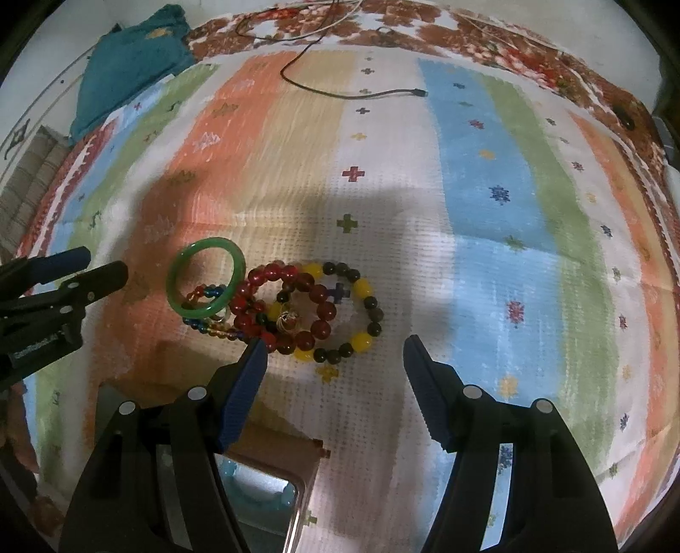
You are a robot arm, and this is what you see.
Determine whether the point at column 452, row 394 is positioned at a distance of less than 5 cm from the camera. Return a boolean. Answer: false
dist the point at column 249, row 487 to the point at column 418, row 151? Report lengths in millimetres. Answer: 322 mm
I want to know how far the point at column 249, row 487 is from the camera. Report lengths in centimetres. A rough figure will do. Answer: 13 cm
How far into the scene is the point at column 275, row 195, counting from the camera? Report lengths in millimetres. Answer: 218 mm
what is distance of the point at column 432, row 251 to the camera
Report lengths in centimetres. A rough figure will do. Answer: 19 cm
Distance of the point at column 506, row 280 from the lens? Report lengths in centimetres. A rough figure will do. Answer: 18 cm
